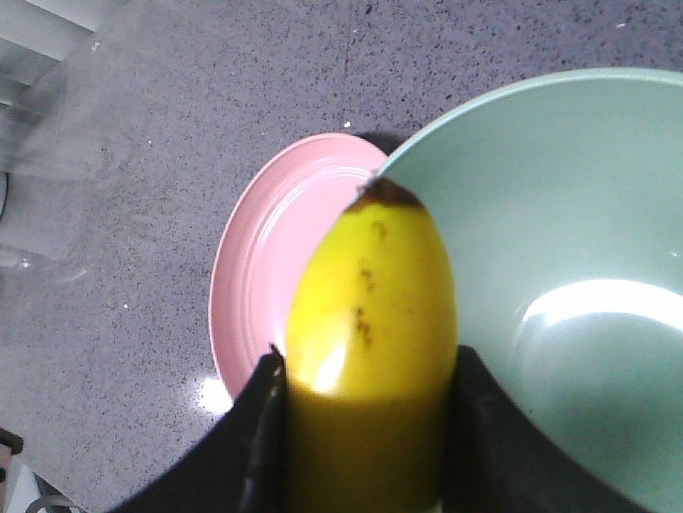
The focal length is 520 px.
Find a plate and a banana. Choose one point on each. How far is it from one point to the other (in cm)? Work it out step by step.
Plate: pixel (267, 266), depth ~ 40.5 cm
Banana: pixel (375, 310), depth ~ 8.8 cm
Offset across the image ~ 6.6 cm
Depth offset = 40.5 - 8.8 = 31.7 cm
Distance = sqrt(offset across the image**2 + depth offset**2) = sqrt(6.6**2 + 31.7**2) = 32.4 cm
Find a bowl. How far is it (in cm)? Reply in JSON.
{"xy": [575, 266], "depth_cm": 22.6}
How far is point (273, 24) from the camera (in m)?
0.484
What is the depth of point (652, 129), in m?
0.162
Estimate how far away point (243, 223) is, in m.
0.415
